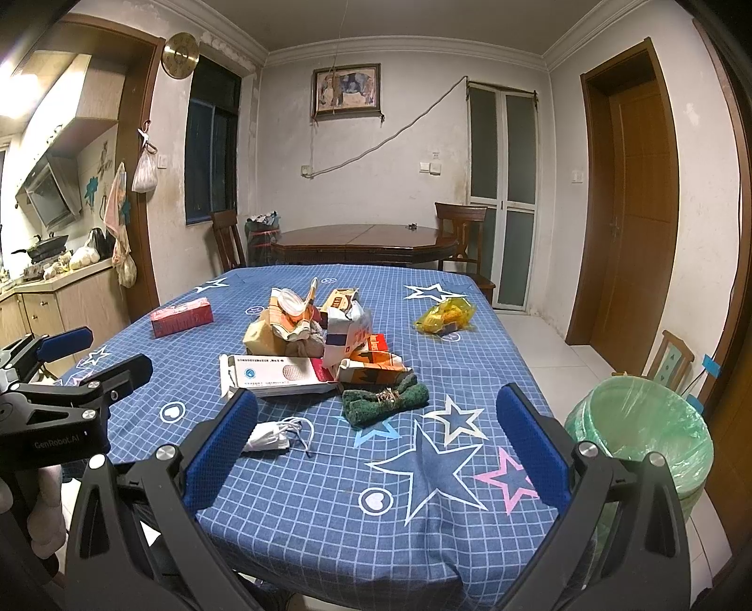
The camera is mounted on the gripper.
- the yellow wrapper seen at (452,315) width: 5.2 cm
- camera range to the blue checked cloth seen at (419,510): 18.4 cm
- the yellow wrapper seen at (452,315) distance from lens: 46.9 cm
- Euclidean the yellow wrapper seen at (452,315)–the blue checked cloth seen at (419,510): 33.4 cm
